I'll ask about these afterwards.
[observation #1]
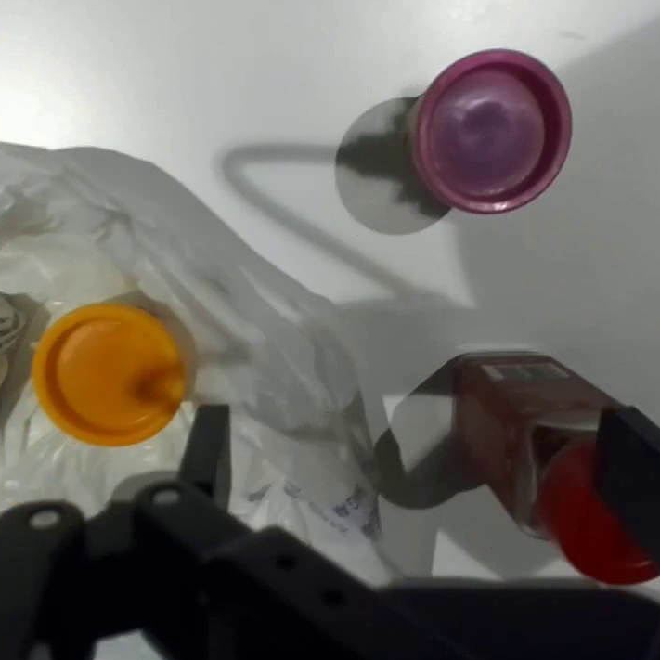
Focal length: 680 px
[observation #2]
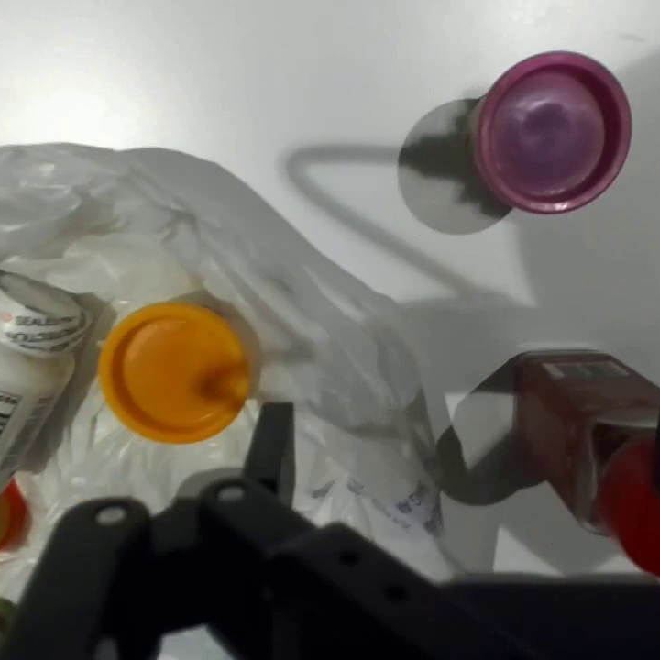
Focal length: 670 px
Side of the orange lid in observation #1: left.
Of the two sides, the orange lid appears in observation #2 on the left.
